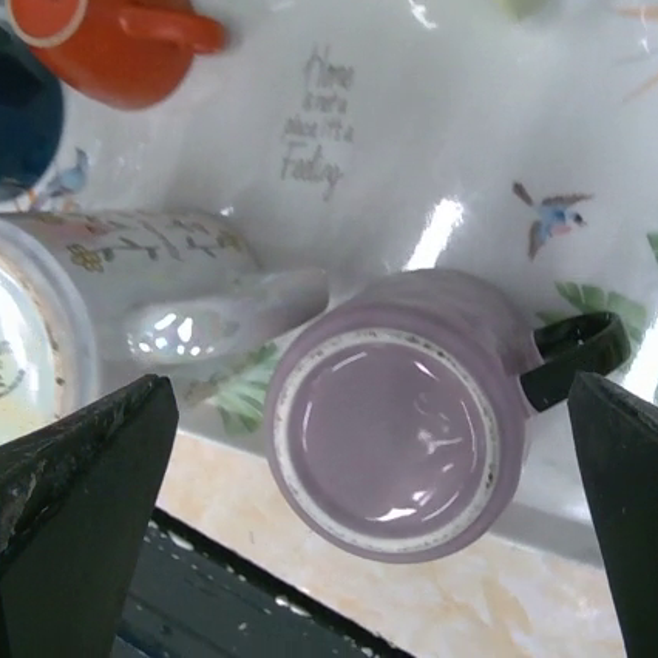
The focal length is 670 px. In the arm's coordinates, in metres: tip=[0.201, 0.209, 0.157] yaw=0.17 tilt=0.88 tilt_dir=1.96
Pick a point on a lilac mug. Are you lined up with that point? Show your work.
Lilac mug: at (400, 434)
Going straight down, the gripper lands at: (414, 359)
Gap right in the picture ~ -0.005 m
Gap up in the picture ~ -0.023 m
Picture right, in the arm's axes = (cos(yaw), sin(yaw)) = (cos(0.17), sin(0.17)) = (0.986, 0.169)
Picture up, in the arm's axes = (-sin(yaw), cos(yaw)) = (-0.169, 0.986)
Move = gap right * picture right + gap up * picture up = -0.005 * (0.986, 0.169) + (-0.023) * (-0.169, 0.986) = (-0.001, -0.024) m
New position = tip + move = (0.201, 0.209) + (-0.001, -0.024) = (0.200, 0.185) m
Length of the move = sqrt((-0.001)**2 + (-0.024)**2) = 0.024 m
Lined up (within 0.02 m)? 0.024 >= 0.02, so no
